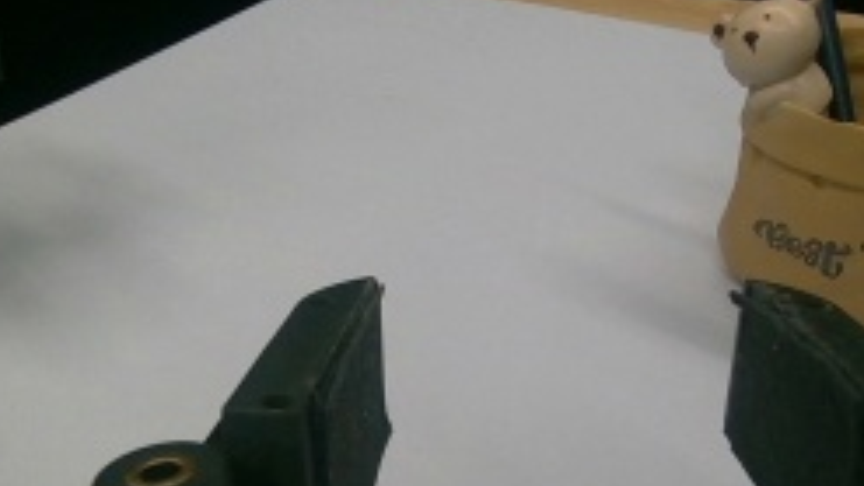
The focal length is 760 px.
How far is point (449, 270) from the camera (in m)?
0.322
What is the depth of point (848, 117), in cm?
24.8
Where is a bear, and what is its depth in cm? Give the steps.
Position in the image: (764, 36)
Endpoints: (726, 62), (818, 42)
Span in the image = sqrt((818 - 726)**2 + (62 - 42)**2) = 94 px
Actual span ~ 2.6 cm
Distance from the camera = focal length * actual span / span in the image = 760 * 2.6 / 94 = 21.0 cm
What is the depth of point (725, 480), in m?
0.225
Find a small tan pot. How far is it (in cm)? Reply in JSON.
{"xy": [851, 222], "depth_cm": 22.7}
